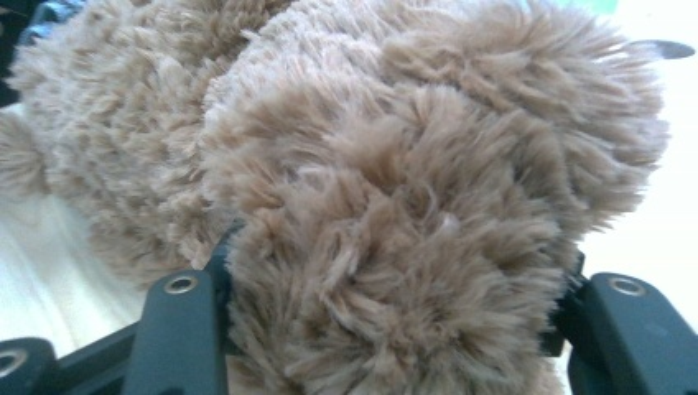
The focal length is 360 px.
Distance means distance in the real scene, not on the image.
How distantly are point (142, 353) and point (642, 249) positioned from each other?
18.8 centimetres

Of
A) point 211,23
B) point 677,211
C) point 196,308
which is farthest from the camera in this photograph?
point 677,211

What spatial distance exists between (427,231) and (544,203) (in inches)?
0.86

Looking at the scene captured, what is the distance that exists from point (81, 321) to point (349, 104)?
17.0cm

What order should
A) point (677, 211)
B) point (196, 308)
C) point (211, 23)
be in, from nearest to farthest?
point (196, 308), point (211, 23), point (677, 211)

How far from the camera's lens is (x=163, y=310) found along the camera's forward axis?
61mm

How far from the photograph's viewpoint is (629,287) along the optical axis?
6.8 cm

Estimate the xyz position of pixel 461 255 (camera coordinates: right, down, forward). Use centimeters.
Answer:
(2.0, 1.0, 6.4)

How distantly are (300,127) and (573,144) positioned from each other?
0.05 m

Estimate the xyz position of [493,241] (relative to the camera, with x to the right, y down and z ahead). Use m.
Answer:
(0.026, 0.008, 0.064)

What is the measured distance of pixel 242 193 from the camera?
71 millimetres

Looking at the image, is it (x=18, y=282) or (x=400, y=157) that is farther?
(x=18, y=282)

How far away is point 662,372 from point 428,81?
0.06m

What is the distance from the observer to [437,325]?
0.208ft

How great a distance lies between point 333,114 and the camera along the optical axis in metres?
0.07

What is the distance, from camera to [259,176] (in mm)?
71

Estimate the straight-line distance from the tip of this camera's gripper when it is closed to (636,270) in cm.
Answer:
11.9

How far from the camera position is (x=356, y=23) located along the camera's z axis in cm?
7.6

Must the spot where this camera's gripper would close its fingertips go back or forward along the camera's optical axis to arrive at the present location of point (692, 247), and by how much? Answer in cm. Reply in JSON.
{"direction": "forward", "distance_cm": 3.7}

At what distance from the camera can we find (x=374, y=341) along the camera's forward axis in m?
0.06

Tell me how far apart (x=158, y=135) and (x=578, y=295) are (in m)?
0.13

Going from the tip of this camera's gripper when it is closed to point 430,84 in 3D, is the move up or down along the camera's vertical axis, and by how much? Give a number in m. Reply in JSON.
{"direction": "up", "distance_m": 0.028}

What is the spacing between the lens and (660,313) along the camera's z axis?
0.06 m

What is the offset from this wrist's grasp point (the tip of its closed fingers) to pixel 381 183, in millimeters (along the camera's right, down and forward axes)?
(-3, -9, -46)

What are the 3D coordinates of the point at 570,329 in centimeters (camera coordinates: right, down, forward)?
(4.4, 2.6, 7.0)

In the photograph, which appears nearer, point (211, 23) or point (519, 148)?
point (519, 148)

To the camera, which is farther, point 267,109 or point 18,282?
point 18,282
